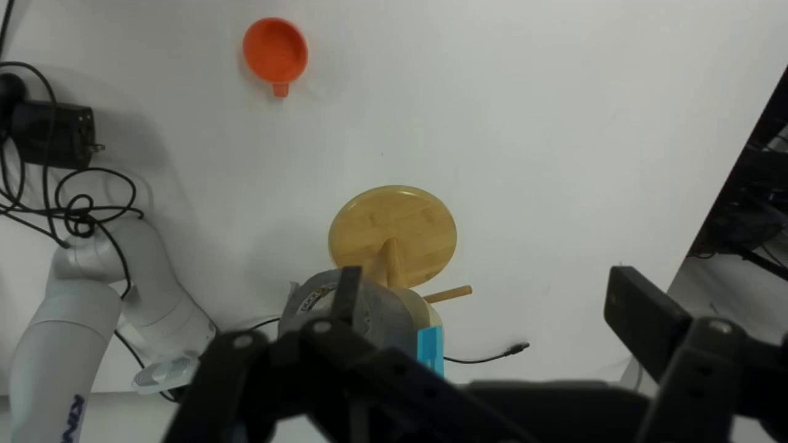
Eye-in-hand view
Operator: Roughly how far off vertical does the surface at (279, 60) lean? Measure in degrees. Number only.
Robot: 59
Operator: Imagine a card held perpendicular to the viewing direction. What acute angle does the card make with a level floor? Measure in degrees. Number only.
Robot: 35
